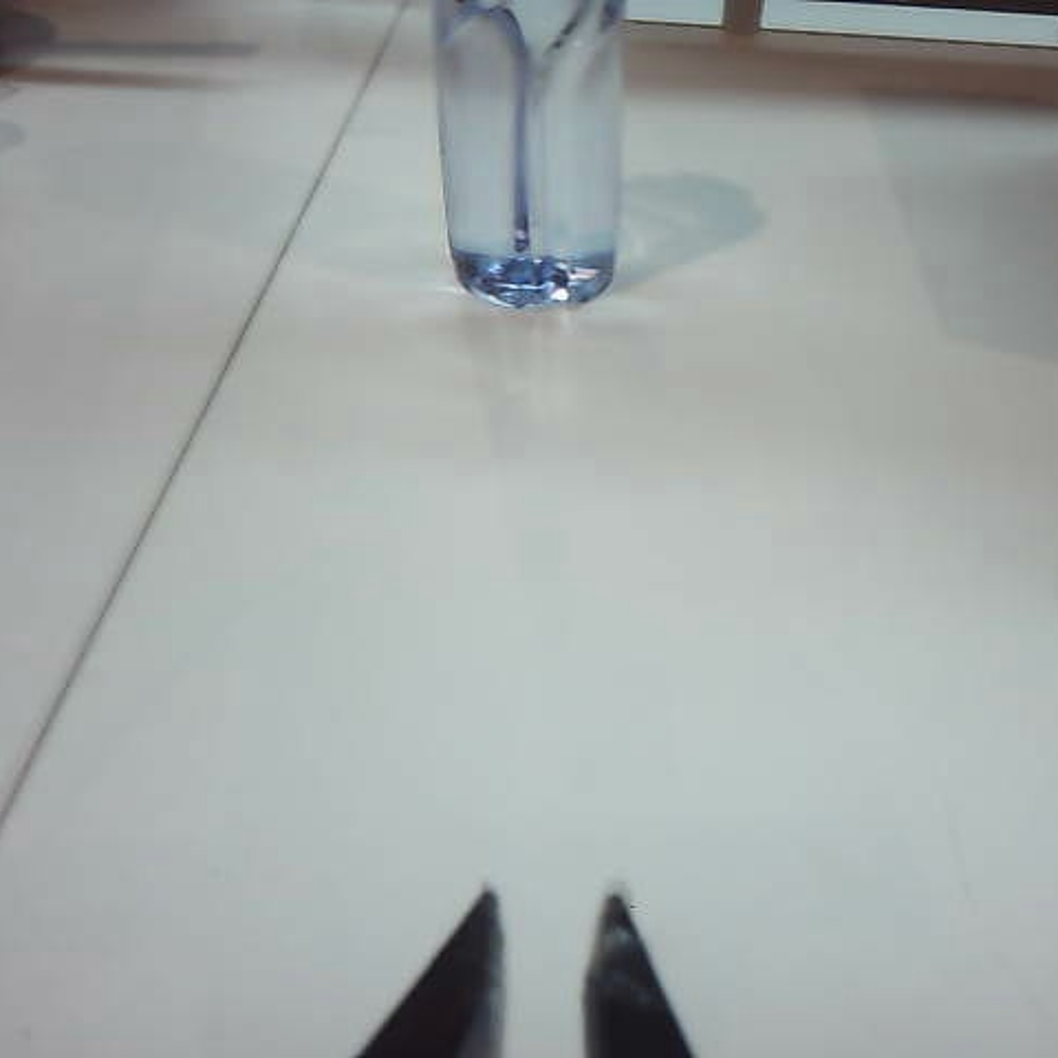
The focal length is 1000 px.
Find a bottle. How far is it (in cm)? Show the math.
Position in the image: (525, 67)
Opposite edges: (441, 153), (618, 153)
Span in the image = 618 − 441 = 177 px
Real span ≈ 6.0 cm
Depth = focal length × real span ÷ span in the image = 1000 × 6.0 ÷ 177 = 33.9 cm
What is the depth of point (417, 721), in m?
0.233
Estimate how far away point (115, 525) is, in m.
0.275
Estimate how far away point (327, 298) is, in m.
0.367
